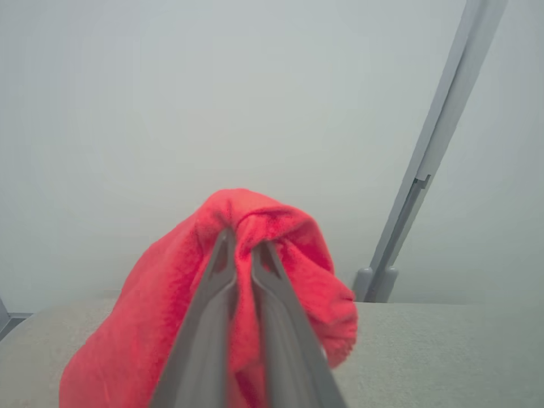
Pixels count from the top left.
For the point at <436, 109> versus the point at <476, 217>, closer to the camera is the point at <436, 109>.
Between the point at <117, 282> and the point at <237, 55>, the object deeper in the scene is the point at <117, 282>.
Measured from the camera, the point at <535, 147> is 65.4 centimetres away.
